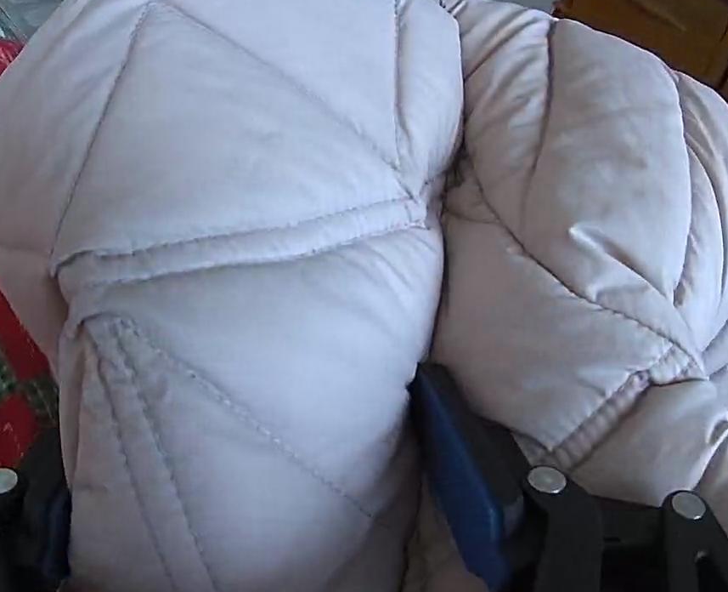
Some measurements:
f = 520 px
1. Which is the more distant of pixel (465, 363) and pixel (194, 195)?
Pixel (465, 363) is deeper.
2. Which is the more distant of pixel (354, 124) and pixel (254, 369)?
Pixel (354, 124) is deeper.
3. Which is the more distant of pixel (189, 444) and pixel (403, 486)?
Pixel (403, 486) is deeper.
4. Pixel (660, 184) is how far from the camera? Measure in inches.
That's 5 inches.
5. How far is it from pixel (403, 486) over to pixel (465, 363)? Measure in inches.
Approximately 1 inch.
